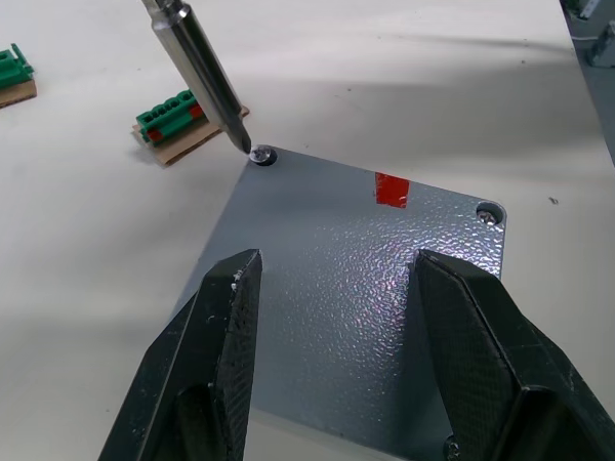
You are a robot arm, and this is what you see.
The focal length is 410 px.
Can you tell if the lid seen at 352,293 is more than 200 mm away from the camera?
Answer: no
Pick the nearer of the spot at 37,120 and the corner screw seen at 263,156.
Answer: the corner screw seen at 263,156
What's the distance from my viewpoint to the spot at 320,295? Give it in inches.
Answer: 3.8 in
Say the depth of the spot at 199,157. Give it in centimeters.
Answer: 19.4 cm
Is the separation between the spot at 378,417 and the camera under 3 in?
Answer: no
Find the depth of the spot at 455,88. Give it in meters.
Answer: 0.220 m
